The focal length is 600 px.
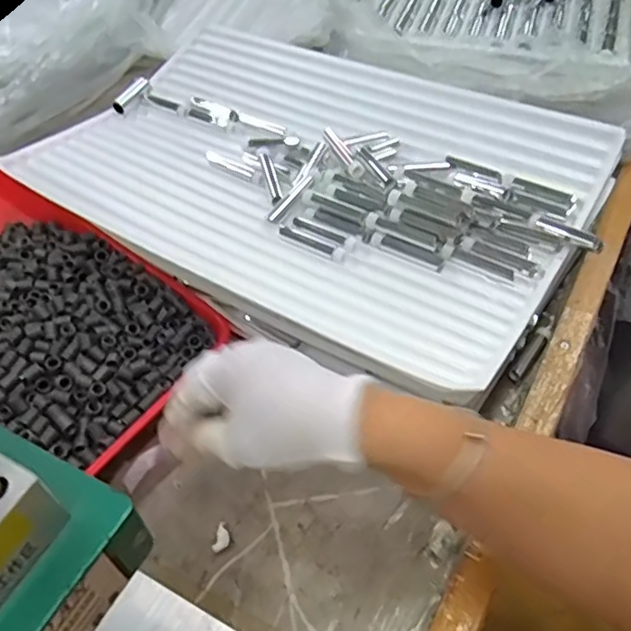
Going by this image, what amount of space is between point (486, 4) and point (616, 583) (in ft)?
2.217

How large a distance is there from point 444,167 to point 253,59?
28.2 cm

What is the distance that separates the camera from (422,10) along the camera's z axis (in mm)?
749

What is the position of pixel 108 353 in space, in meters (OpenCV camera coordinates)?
(-0.178, 0.033, 0.520)

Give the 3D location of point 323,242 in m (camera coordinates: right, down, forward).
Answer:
(0.007, -0.061, 0.508)

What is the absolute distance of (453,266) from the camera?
49.1cm

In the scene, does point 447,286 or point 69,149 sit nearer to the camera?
point 447,286

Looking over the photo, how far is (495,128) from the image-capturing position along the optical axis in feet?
1.885

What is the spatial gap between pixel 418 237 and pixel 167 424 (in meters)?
0.259

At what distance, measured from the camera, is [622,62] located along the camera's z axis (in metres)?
0.638

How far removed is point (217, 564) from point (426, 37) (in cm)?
59.8

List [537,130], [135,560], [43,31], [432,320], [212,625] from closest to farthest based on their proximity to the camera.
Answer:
[135,560] < [212,625] < [432,320] < [537,130] < [43,31]

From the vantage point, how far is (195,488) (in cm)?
47.2

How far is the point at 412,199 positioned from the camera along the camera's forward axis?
20.20 inches

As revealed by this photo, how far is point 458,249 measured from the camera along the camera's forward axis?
49.9 cm

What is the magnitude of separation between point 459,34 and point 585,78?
0.152m

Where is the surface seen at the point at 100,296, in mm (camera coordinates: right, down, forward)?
(-195, -17, 549)

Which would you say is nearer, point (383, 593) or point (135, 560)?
point (135, 560)

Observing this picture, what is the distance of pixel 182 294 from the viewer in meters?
0.556

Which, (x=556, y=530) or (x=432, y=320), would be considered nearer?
(x=556, y=530)

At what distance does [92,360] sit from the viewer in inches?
20.25

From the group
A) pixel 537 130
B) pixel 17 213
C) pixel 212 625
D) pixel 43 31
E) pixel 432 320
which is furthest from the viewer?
pixel 43 31

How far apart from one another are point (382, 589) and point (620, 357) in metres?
0.636
